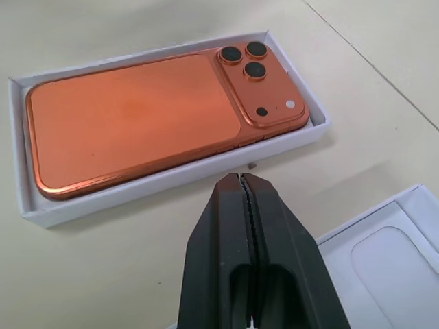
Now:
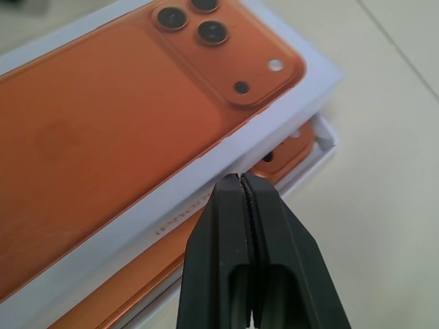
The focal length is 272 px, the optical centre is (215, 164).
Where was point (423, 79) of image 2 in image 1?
out of view
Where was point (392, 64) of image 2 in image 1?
out of view
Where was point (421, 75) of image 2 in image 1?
out of view
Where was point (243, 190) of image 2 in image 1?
on the gripper
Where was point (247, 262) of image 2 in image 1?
on the gripper
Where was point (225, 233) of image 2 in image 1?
on the gripper
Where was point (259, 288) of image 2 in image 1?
on the gripper
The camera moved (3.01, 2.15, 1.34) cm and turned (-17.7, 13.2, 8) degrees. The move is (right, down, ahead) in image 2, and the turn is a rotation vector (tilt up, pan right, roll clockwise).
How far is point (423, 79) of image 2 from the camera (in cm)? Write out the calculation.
In image 1: out of view, so can't triangulate
Depth ~ 21.7 cm
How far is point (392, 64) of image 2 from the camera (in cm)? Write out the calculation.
In image 1: out of view, so can't triangulate
Depth ~ 21.3 cm
